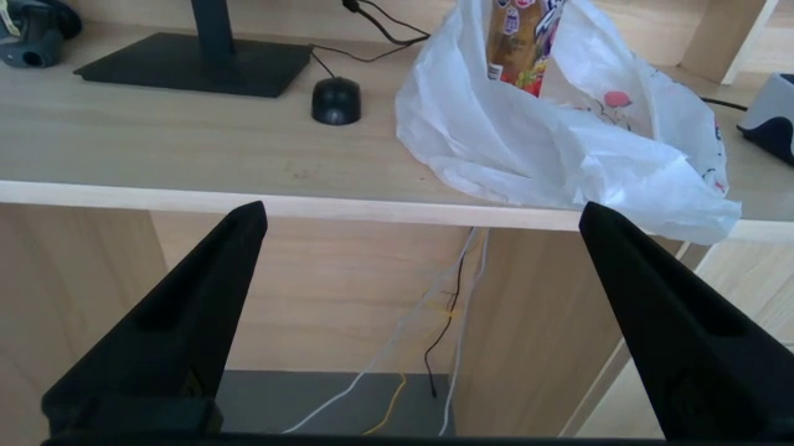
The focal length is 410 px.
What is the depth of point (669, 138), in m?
0.36
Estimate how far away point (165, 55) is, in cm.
51.2
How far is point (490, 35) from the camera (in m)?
0.38
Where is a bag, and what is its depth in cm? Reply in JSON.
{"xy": [583, 143], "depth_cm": 22.3}
